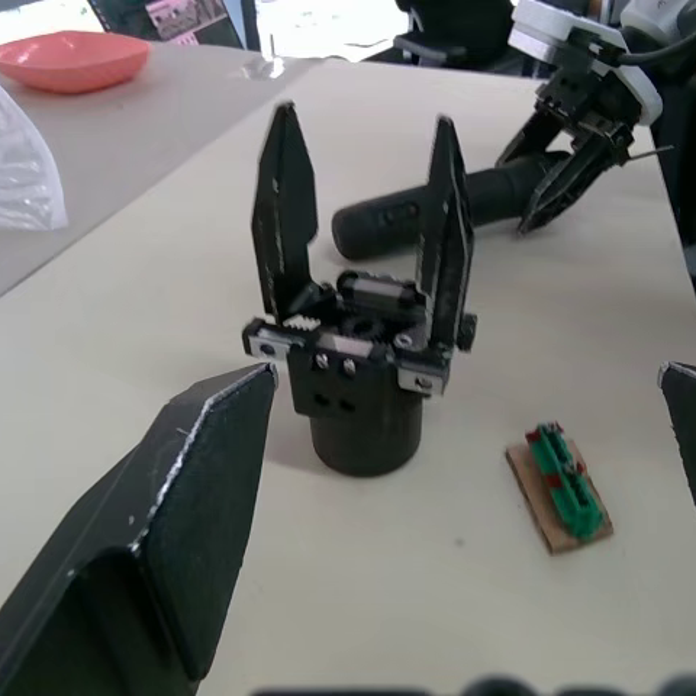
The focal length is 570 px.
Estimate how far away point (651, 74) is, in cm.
34.7
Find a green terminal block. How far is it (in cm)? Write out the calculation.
Position in the image: (580, 515)
Edge pixels: (539, 426), (590, 535)
Span in pixels = √((590 − 539)² + (535 − 426)²) = 120 px
Physical span ≈ 4.7 cm
Distance from the camera = focal length × physical span / span in pixels = 570 × 4.7 / 120 = 22.3 cm
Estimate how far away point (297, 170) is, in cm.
18.3
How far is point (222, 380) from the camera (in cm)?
8.5
